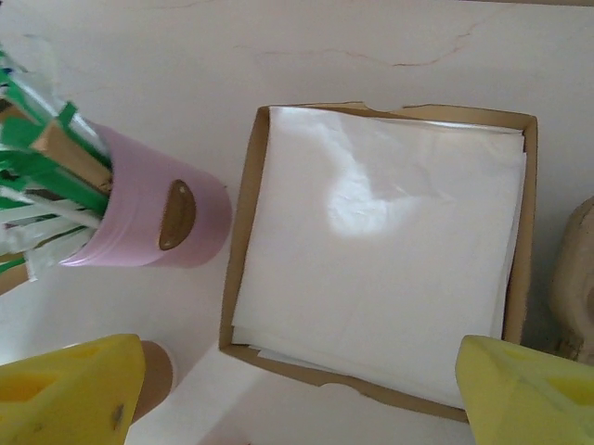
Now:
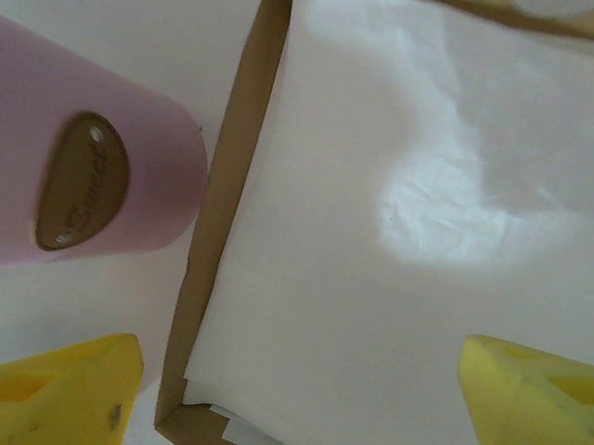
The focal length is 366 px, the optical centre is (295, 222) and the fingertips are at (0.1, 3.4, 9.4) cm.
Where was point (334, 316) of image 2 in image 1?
[312, 275]
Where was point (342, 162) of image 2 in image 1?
[305, 190]
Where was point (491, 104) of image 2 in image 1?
[368, 152]
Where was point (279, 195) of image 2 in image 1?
[275, 213]
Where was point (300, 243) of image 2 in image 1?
[289, 237]
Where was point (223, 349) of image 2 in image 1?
[252, 306]
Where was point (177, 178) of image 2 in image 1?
[217, 214]
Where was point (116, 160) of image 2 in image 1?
[190, 203]
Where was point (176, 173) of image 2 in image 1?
[216, 211]
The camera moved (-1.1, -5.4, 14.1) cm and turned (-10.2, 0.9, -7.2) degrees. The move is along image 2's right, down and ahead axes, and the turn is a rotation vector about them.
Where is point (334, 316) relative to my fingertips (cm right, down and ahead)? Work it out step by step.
Match in image 1: (312, 275)
Lens distortion: small
Corrected for the turn = (312, 275) rotated by (10.2, -0.9, 7.2) degrees = (303, 211)
Parallax in y = 211 - 316 = -105 px
Pixels from centre = 211 - 222 = -11 px
Depth = (focal length * move down - pixels from centre * move ahead) / parallax = (366 * (-5.4) - (-11) * 14.1) / (-105) = (-1976.4 - (-155.1)) / (-105) = -1821.3 / (-105) = 17.3 cm
Right of the camera = (x - centre x) * depth / focal length = (334 - 295) * 17.3 / 366 = 1.8 cm
Down from the camera = (y - centre y) * depth / focal length = (316 - 222) * 17.3 / 366 = 4.4 cm
Offset = (right, down, depth) - fingertips = (1.8, 4.4, 17.3) - (0.1, 3.4, 9.4) = (1.7, 1.0, 7.9) cm
If I closed now, would that point be between the fingertips? no
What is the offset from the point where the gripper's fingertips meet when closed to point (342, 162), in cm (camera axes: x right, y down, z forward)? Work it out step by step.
Match in image 1: (305, 190)
Lens distortion: small
Corrected for the turn = (305, 190) rotated by (10.2, -0.9, 7.2) degrees = (308, 124)
Parallax in y = 124 - 162 = -38 px
Pixels from centre = 124 - 222 = -98 px
Depth = (focal length * move down - pixels from centre * move ahead) / parallax = (366 * (-5.4) - (-98) * 14.1) / (-38) = (-1976.4 - (-1381.8)) / (-38) = -594.6 / (-38) = 15.6 cm
Right of the camera = (x - centre x) * depth / focal length = (342 - 295) * 15.6 / 366 = 2.0 cm
Down from the camera = (y - centre y) * depth / focal length = (162 - 222) * 15.6 / 366 = -2.6 cm
Offset = (right, down, depth) - fingertips = (2.0, -2.6, 15.6) - (0.1, 3.4, 9.4) = (1.9, -6.0, 6.2) cm
If I closed now, would that point be between the fingertips? no
